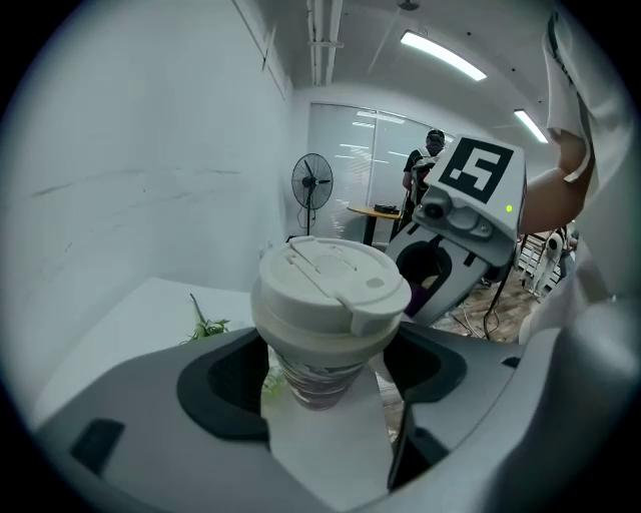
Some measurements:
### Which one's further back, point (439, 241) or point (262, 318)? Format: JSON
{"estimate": "point (439, 241)"}

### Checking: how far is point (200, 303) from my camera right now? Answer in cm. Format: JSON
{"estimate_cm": 28.4}

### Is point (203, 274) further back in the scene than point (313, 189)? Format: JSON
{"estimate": false}

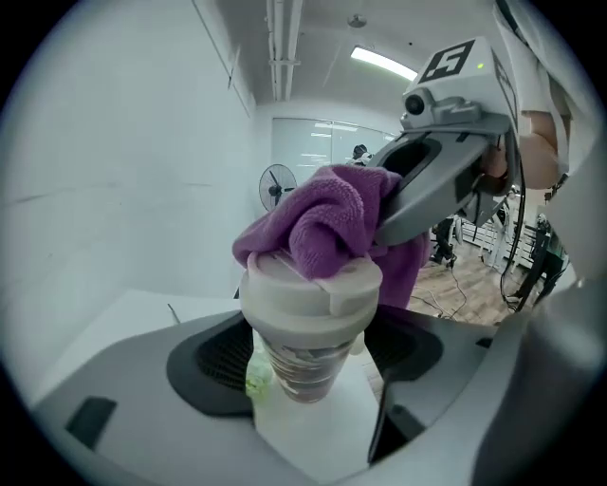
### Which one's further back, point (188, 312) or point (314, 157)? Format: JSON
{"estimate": "point (314, 157)"}

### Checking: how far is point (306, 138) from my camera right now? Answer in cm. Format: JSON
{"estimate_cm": 222.6}

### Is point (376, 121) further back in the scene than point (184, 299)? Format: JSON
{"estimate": true}

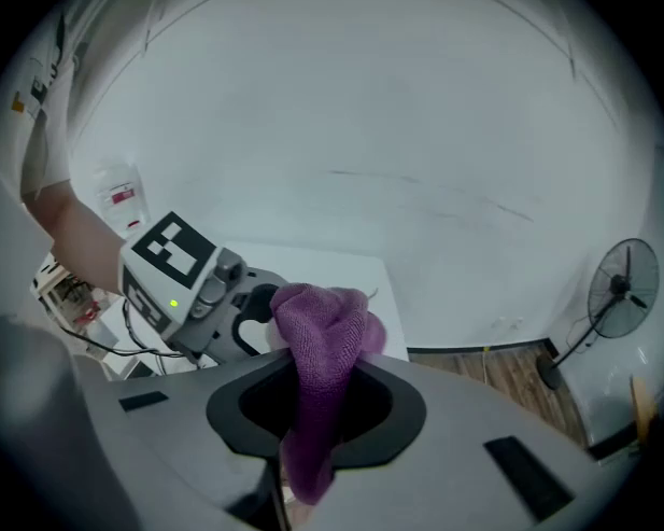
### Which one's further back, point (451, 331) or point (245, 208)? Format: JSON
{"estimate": "point (451, 331)"}

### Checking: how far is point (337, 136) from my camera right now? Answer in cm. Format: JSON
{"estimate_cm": 46.7}

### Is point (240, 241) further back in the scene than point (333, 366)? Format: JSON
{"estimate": true}

